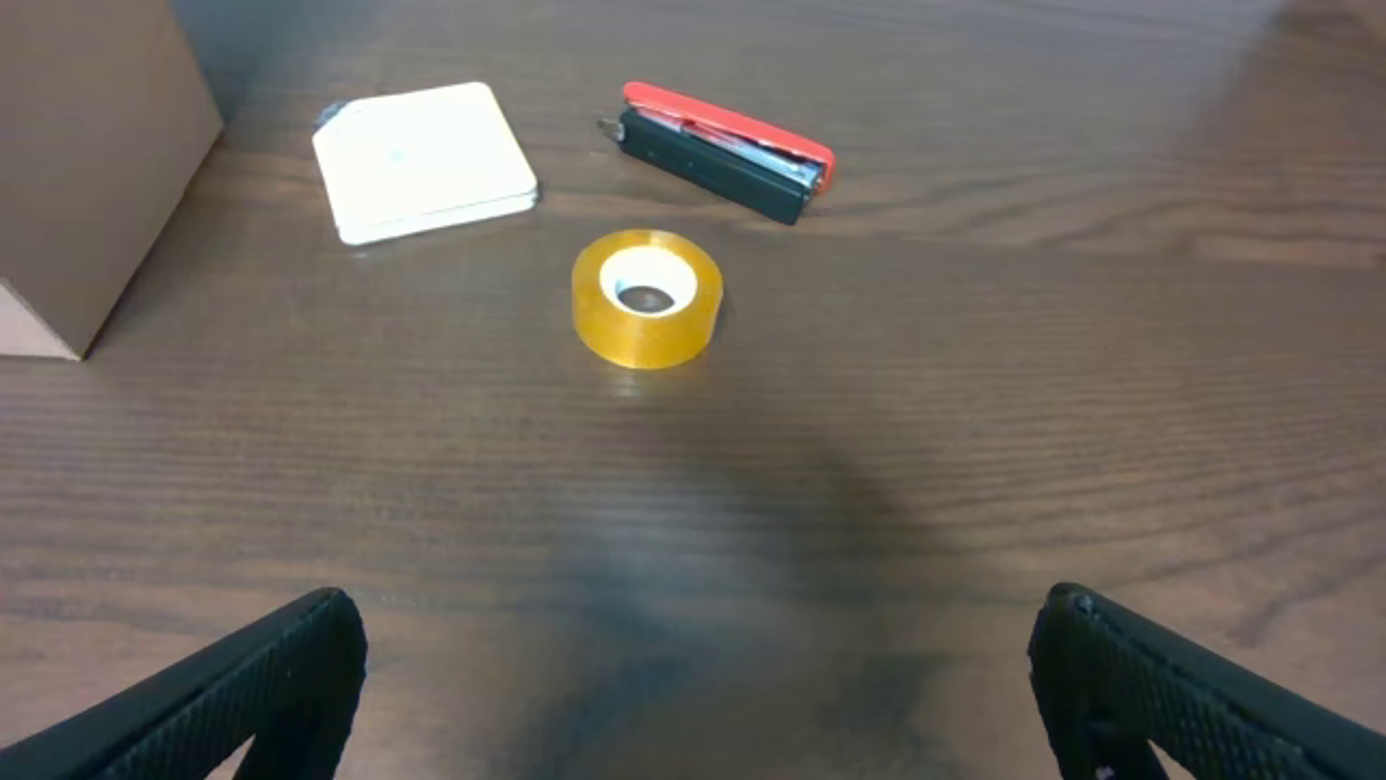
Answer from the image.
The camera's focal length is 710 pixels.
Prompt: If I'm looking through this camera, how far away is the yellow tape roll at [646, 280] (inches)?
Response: The depth is 10.6 inches.

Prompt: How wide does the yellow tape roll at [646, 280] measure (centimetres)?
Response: My estimate is 5.2 centimetres.

